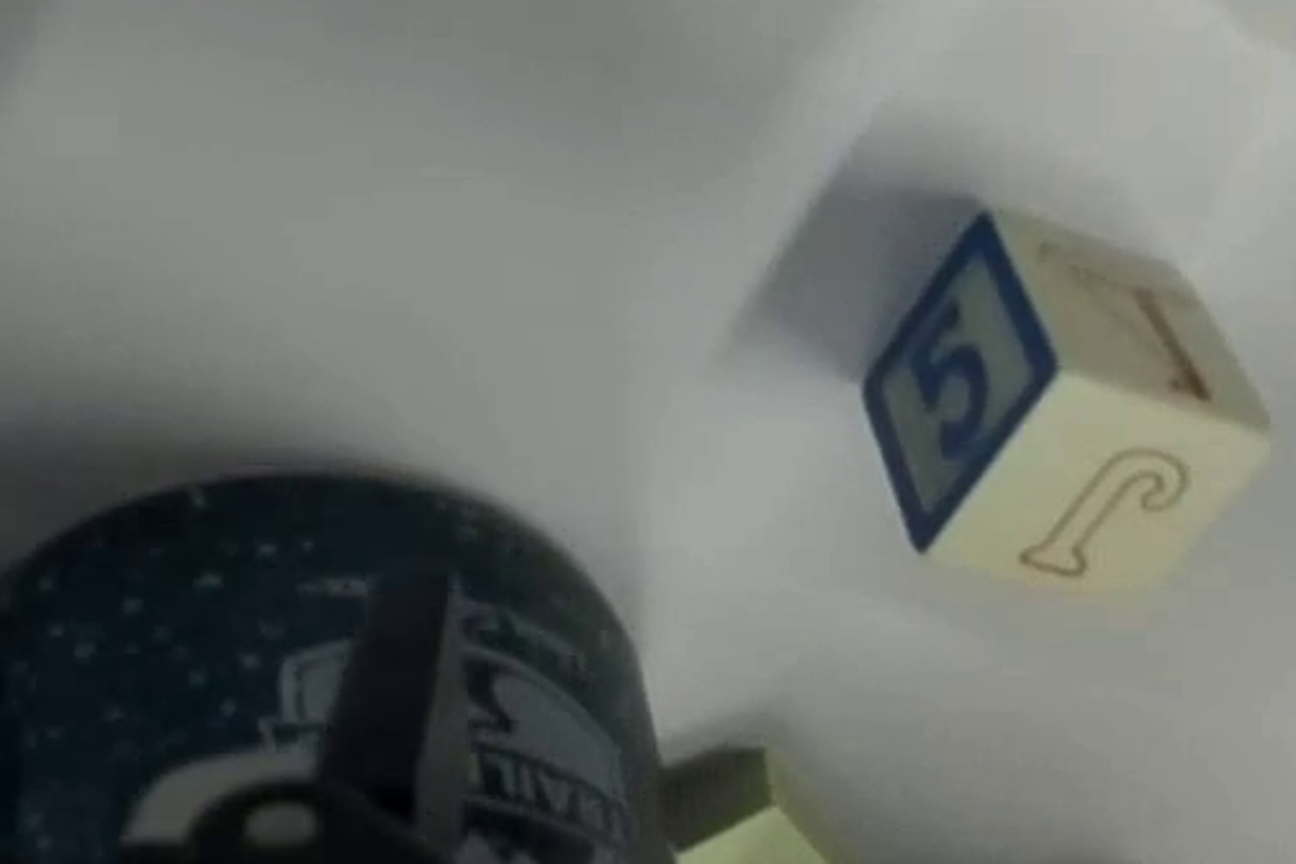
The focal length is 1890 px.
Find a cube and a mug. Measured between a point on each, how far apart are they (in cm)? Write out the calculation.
Cube: at (1063, 405), depth ≈ 19.8 cm
Mug: at (150, 649), depth ≈ 20.9 cm
Offset across the image ≈ 10.2 cm
Depth offset = 20.9 - 19.8 = 1.1 cm
Total distance = sqrt(offset across the image^2 + depth offset^2) = sqrt(10.2^2 + 1.1^2) = 10.3 cm
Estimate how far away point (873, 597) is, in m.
0.263
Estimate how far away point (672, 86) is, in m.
0.203
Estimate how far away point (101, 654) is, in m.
0.210
